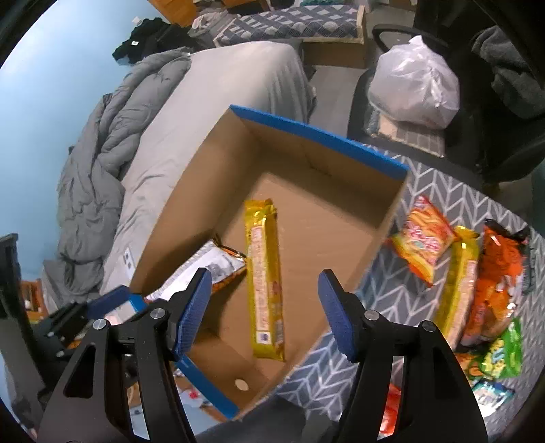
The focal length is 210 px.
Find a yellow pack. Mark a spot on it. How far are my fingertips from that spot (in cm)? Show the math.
Where the fingertips would meet: pixel (265, 279), depth: about 12.9 cm
Yellow pack: pixel (260, 216), depth: about 28.1 cm
Ahead = object depth - fingertip depth = 28.1 - 12.9 = 15.2 cm
Right of the fingertips: about -0.6 cm
Down from the fingertips: about -4.3 cm
Total distance = sqrt(ahead^2 + right^2 + down^2) = sqrt(15.2^2 + (-0.6)^2 + (-4.3)^2) = 15.8 cm
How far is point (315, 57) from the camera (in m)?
1.106
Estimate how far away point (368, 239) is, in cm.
24.3
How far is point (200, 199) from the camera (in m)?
0.286
